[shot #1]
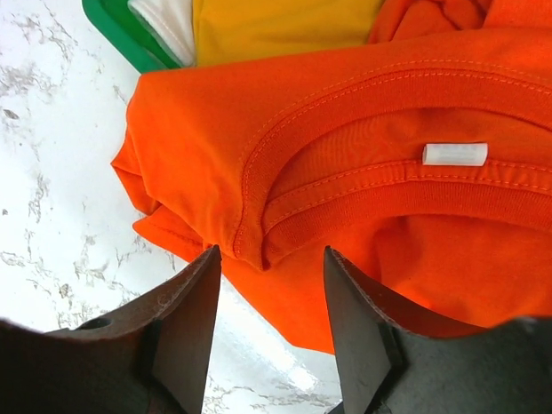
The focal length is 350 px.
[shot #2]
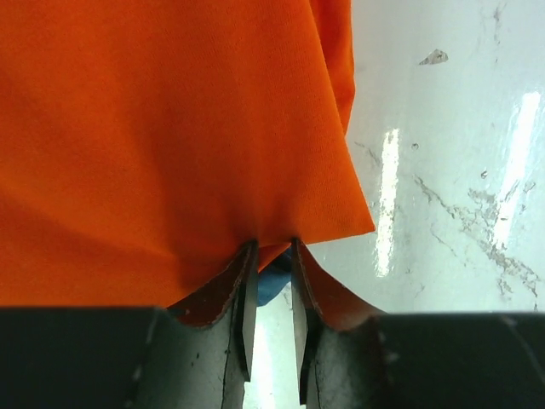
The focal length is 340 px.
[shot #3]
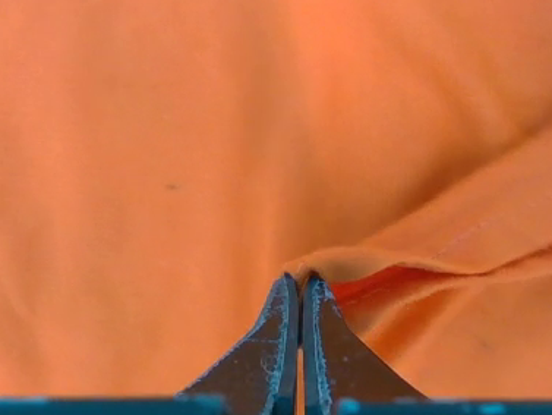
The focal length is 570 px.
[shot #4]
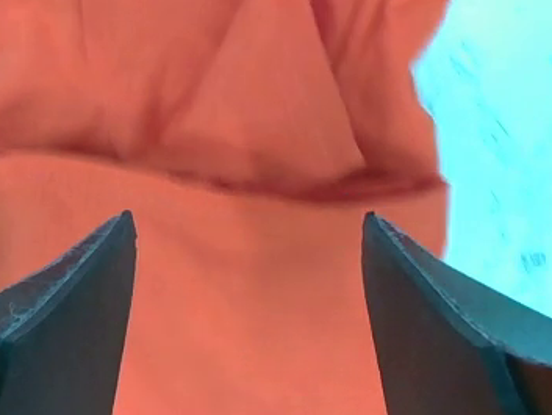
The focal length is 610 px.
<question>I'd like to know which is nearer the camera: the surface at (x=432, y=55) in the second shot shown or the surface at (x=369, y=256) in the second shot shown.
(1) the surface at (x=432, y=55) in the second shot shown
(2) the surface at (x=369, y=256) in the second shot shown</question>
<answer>(1) the surface at (x=432, y=55) in the second shot shown</answer>
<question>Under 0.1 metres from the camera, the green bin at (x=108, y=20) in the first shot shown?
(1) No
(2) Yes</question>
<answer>(1) No</answer>
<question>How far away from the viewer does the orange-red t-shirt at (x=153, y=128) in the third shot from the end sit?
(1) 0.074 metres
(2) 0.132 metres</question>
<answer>(2) 0.132 metres</answer>
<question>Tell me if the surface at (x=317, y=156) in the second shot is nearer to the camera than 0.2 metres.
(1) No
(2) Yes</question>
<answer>(2) Yes</answer>
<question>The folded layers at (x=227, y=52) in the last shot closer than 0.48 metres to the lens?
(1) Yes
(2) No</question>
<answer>(1) Yes</answer>
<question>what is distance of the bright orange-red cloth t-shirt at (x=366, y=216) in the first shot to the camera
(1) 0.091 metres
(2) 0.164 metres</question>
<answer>(2) 0.164 metres</answer>
